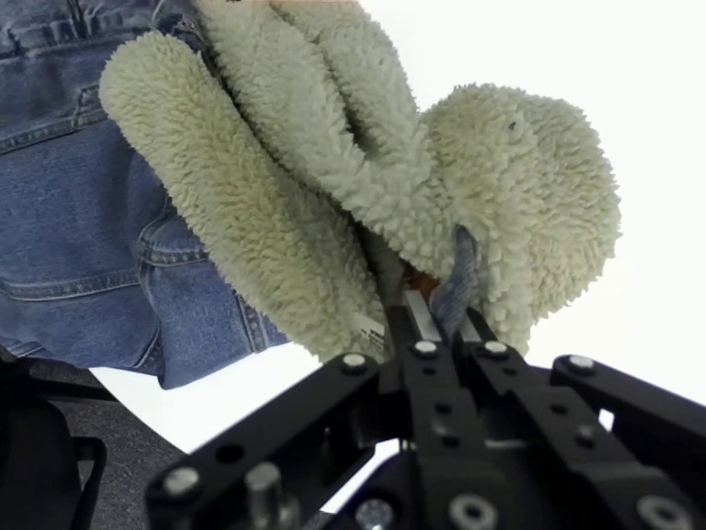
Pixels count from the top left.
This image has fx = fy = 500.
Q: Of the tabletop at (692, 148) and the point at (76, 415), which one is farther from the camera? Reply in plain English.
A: Depth comparison of the point at (76, 415) and the tabletop at (692, 148): the farther is the point at (76, 415).
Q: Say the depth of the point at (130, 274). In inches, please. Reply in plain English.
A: The point at (130, 274) appears at a camera distance of 16.7in.
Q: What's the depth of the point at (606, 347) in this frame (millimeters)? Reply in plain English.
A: From the lens, the point at (606, 347) is about 700mm away.
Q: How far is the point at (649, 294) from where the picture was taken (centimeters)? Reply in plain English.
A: Measured from the camera, the point at (649, 294) is 68.1cm away.
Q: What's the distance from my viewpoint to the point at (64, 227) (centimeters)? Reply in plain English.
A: From the viewpoint of this photo, the point at (64, 227) is 41.2cm away.
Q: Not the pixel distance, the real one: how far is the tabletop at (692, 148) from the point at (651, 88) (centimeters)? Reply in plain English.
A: In the real scene, the tabletop at (692, 148) and the point at (651, 88) are separated by 9.7cm, point to point.
